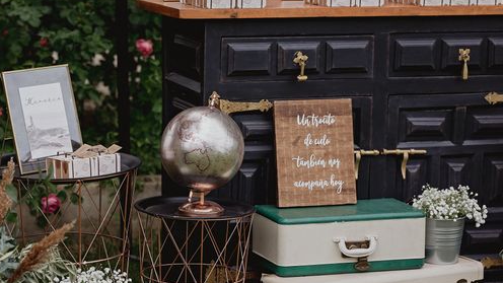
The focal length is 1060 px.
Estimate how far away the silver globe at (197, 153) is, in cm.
368.2
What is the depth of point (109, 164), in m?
3.752
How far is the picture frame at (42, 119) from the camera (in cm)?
383.8
